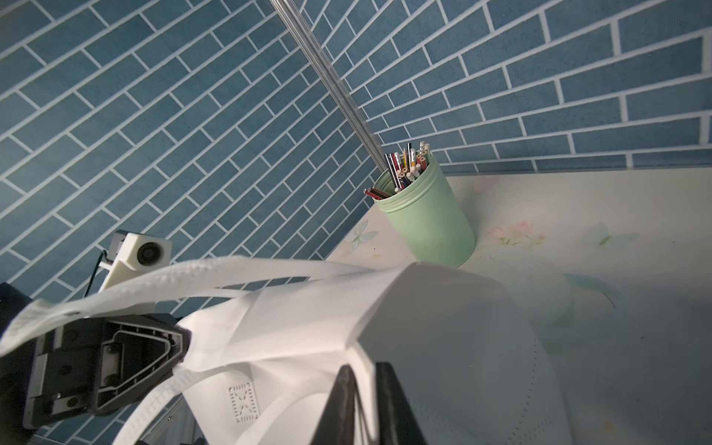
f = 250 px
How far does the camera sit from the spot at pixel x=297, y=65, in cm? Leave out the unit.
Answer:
66.6
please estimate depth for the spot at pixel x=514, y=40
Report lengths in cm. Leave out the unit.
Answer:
34.8
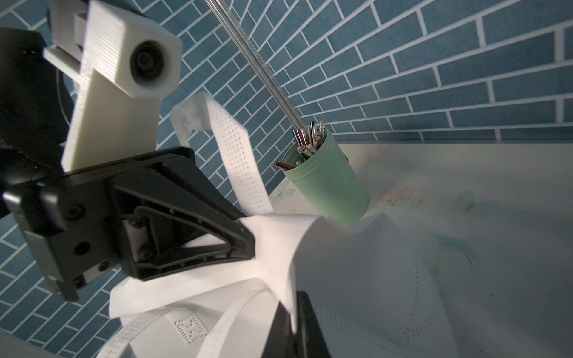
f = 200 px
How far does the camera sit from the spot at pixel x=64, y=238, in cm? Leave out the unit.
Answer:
9.3
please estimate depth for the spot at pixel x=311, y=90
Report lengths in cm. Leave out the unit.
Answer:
60.2
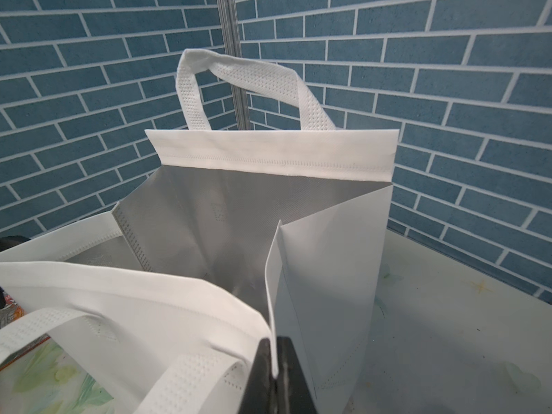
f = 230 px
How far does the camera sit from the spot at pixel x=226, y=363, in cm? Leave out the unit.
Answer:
11.1
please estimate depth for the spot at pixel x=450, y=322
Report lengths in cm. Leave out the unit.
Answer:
36.8
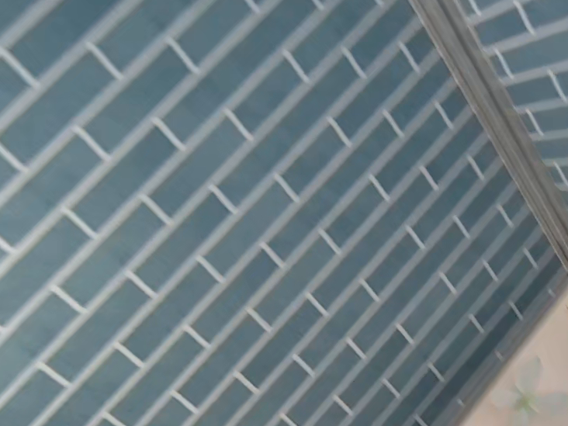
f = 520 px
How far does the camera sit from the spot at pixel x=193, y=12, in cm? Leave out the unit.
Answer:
60.4
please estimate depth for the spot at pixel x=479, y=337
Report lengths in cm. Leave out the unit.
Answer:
73.8
